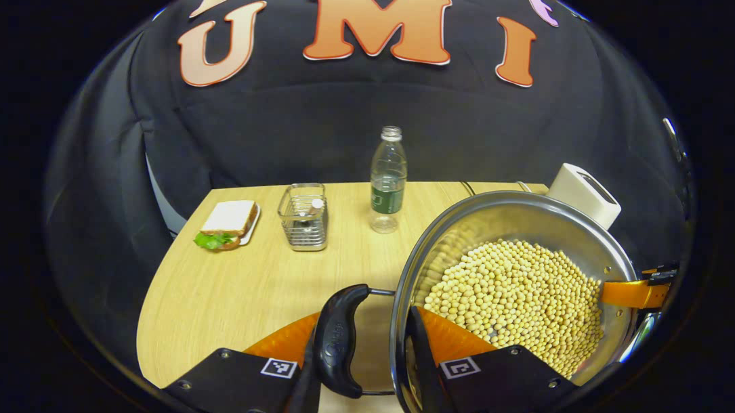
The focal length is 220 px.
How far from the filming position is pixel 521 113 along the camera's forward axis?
41.8cm

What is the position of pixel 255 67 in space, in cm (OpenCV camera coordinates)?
(-22.9, -32.8, 31.4)

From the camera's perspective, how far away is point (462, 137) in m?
0.48

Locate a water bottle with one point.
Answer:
(388, 172)

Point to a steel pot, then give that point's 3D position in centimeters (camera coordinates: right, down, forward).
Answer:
[515, 219], at (15.5, 1.5, 18.9)

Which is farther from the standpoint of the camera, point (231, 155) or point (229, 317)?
point (231, 155)

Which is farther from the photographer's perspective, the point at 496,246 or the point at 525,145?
the point at 525,145

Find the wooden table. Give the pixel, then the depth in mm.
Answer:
[237,293], 258 mm

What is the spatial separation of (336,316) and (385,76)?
45.5 cm

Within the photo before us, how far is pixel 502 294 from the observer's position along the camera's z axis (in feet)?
0.54

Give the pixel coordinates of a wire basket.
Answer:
(303, 216)

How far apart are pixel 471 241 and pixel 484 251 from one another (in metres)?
0.03

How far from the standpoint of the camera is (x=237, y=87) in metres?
0.34

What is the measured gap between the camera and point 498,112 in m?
0.42

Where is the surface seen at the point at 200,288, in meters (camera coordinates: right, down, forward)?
(-0.269, 0.150, 0.248)

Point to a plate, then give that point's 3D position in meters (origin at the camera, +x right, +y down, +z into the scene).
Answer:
(248, 235), at (-0.218, 0.059, 0.351)

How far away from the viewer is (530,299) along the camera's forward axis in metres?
0.15

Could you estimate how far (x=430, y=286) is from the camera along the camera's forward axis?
0.555ft

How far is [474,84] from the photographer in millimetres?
372

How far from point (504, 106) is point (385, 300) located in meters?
0.55

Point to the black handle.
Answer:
(337,341)

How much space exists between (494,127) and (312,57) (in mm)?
466
